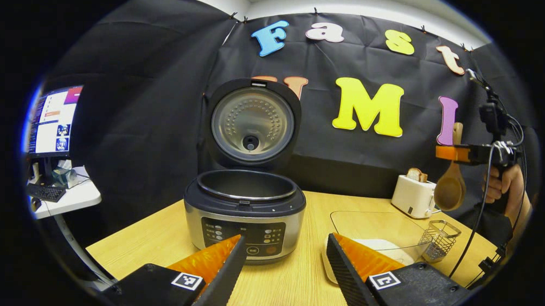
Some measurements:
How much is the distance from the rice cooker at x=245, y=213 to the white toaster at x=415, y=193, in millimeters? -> 616 millimeters
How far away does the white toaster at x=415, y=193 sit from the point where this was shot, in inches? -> 17.9 inches
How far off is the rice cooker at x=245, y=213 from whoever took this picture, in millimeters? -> 204 millimeters
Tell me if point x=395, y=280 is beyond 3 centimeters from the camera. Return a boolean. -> true
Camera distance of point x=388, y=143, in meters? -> 0.624 meters
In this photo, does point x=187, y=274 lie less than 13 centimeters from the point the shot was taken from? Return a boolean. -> true
